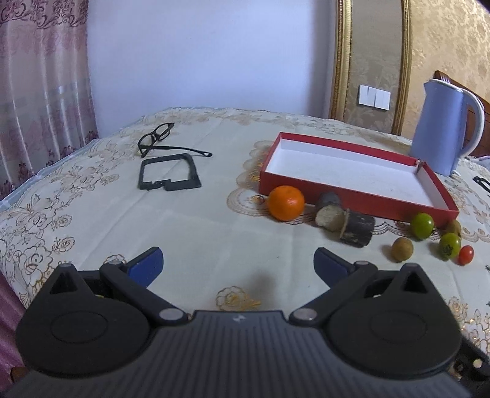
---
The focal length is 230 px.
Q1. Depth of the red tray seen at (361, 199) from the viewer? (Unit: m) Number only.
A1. 0.255

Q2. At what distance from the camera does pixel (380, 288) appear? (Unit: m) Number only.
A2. 0.079

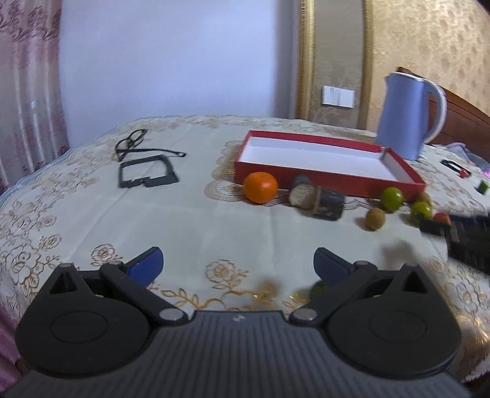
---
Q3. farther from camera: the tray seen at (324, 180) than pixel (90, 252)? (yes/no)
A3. Yes.

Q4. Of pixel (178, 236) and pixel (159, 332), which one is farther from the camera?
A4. pixel (178, 236)

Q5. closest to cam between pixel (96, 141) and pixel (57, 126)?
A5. pixel (96, 141)

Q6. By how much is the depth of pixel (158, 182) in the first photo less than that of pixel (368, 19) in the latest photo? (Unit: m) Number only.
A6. 0.429

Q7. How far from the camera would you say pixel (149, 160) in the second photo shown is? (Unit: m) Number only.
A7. 0.398

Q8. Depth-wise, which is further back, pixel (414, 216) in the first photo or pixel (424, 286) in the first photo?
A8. pixel (414, 216) in the first photo

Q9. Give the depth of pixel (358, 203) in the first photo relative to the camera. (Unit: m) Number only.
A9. 0.260

